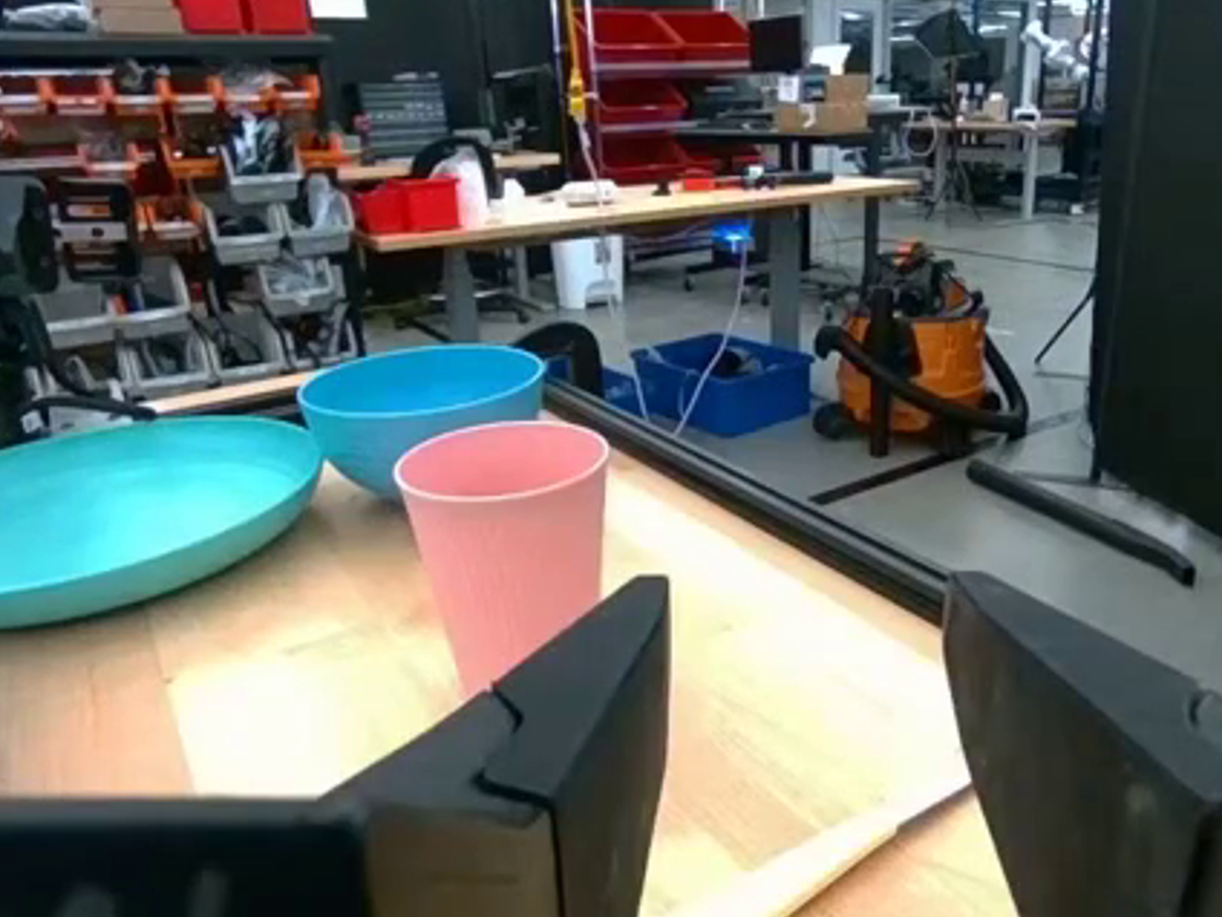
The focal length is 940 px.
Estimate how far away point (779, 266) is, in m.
3.312
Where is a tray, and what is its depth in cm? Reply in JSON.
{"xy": [70, 526], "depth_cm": 55.7}
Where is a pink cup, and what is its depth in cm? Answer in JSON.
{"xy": [514, 560], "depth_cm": 33.6}
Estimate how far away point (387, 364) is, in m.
0.627
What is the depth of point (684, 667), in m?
0.418
